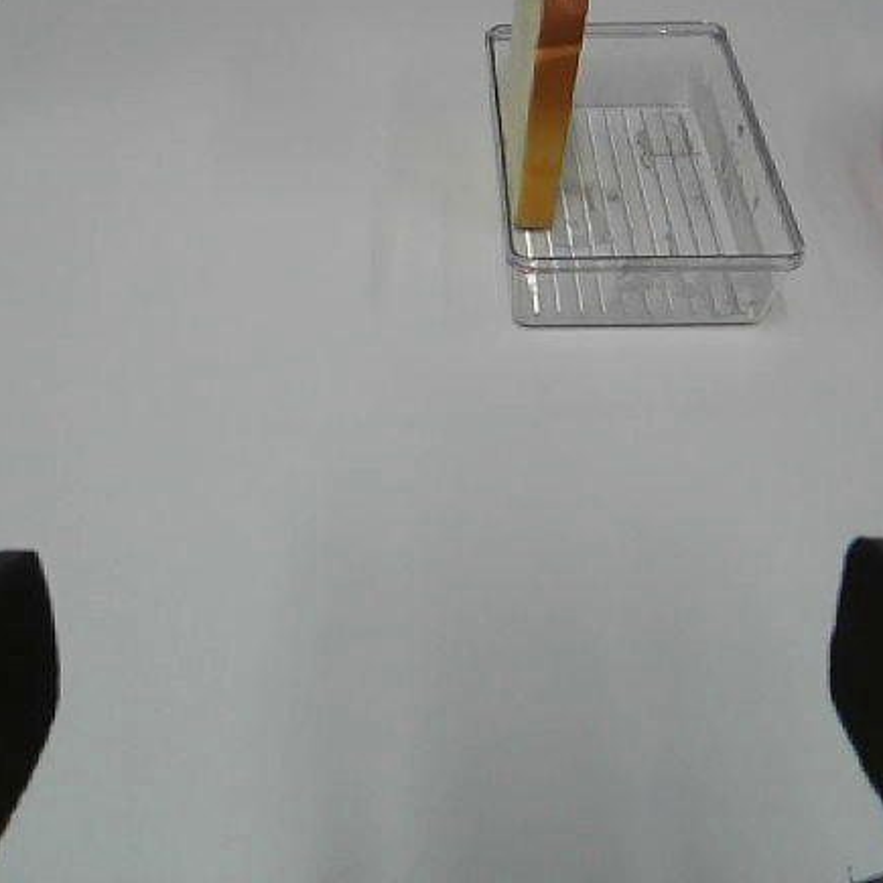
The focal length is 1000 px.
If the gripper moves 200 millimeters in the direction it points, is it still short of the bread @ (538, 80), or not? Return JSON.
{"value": true}

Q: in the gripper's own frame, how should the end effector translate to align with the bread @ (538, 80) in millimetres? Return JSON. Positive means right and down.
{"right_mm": 49, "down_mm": -26}

